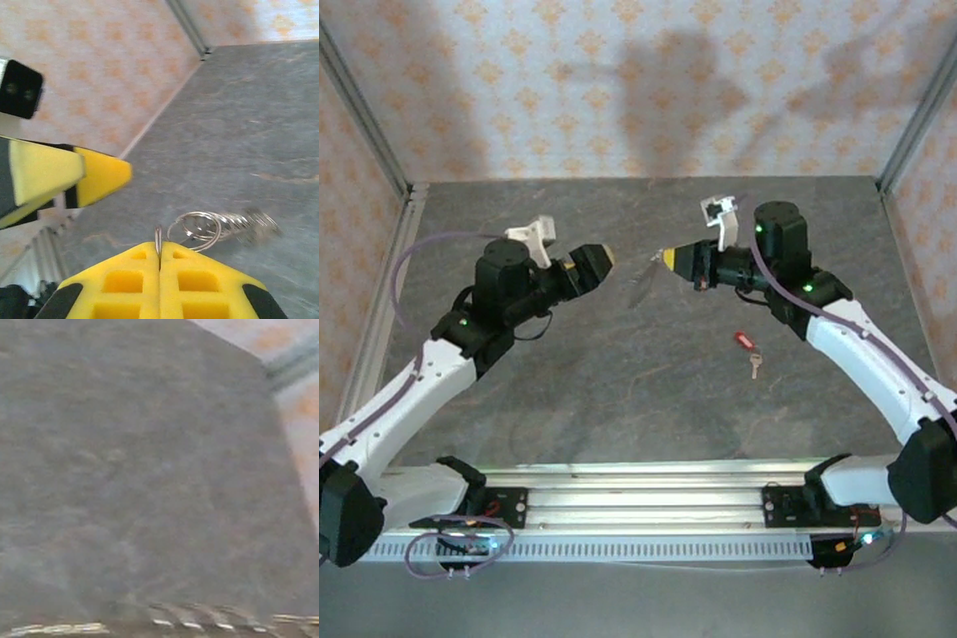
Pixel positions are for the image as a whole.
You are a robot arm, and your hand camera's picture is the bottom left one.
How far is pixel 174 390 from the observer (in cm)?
67.5

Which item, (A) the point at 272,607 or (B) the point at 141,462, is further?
(A) the point at 272,607

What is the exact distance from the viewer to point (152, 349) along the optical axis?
676 millimetres

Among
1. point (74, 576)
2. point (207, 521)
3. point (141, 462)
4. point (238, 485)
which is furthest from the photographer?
point (238, 485)

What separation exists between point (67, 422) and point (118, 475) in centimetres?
6.1

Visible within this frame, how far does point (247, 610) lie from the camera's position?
0.609 meters

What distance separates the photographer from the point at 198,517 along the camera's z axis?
0.610 metres

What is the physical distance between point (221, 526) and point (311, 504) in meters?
0.267

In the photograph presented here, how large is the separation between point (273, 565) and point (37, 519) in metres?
0.314

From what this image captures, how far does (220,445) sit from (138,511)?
186 mm

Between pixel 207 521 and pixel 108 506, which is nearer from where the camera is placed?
pixel 108 506

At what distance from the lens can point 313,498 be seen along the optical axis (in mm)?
861

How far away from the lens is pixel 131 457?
0.570 meters

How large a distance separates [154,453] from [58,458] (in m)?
0.125

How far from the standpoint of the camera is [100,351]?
23.77 inches

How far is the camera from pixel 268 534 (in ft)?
2.308

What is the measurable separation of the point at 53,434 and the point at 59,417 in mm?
20

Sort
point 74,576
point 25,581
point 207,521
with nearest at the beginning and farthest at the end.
point 25,581 < point 74,576 < point 207,521

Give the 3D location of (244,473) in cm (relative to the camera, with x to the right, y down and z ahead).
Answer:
(9.5, -0.5, 71.6)

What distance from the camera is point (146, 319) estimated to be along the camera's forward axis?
0.694 meters

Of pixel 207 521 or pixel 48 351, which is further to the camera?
pixel 207 521

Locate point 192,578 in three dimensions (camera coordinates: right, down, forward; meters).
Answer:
(0.029, 0.088, 0.564)

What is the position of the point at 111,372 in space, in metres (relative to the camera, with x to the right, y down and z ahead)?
(-0.043, -0.098, 0.602)
